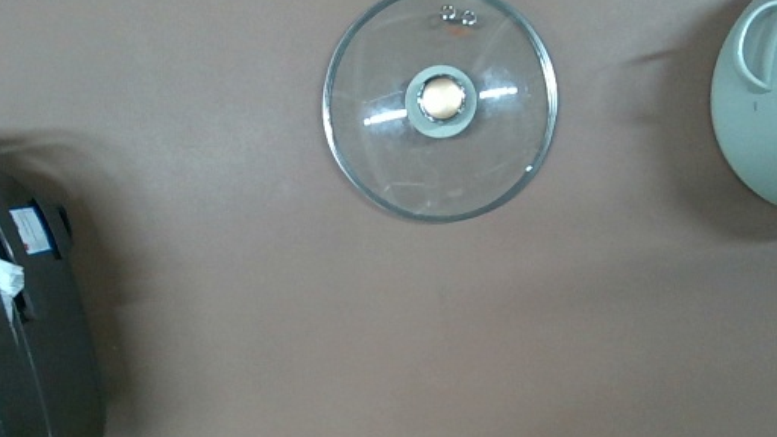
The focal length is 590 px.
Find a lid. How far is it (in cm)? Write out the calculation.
Location: (440, 85)
Edges: (324, 102), (556, 102)
Size in pixels = 556 - 324 = 232 px
True size ≈ 24.1 cm
Distance = focal length · true size / size in pixels = 590 · 24.1 / 232 = 61.3 cm
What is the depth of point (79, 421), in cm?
58.4
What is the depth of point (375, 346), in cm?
65.5
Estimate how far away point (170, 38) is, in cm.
61.0
